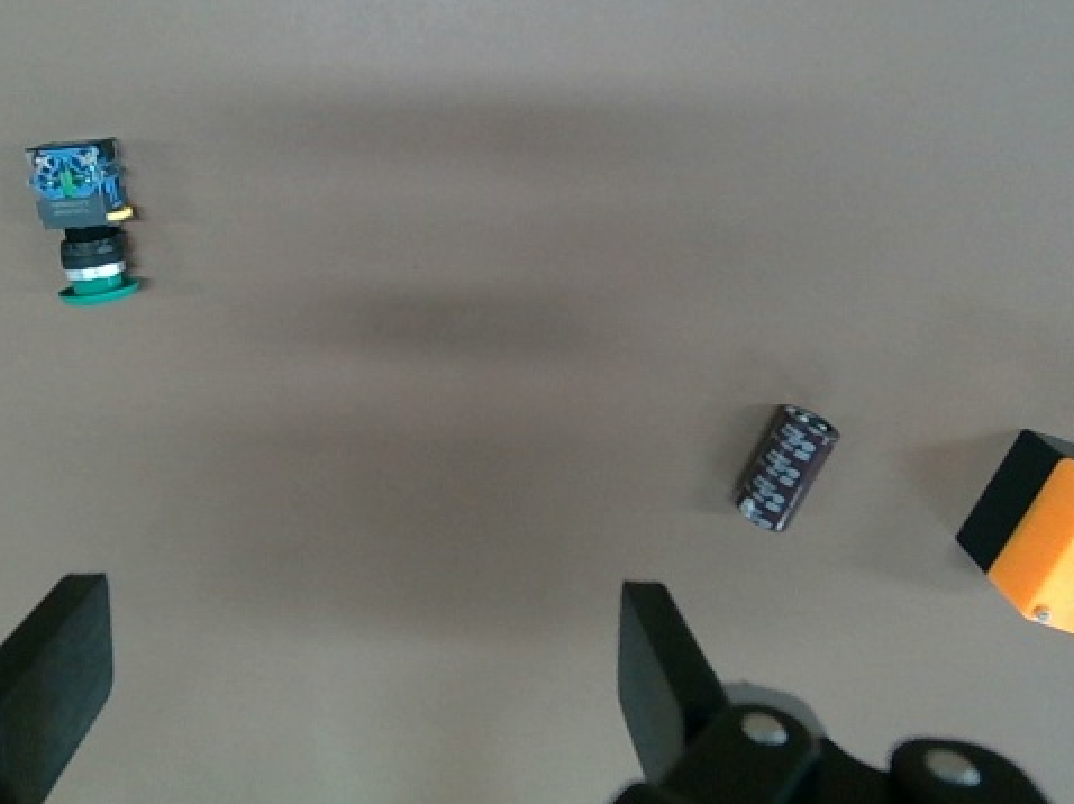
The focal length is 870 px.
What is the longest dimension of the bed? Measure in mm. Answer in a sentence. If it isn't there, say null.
null

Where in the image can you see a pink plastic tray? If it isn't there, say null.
null

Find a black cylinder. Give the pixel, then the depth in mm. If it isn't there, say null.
(785, 463), 450mm

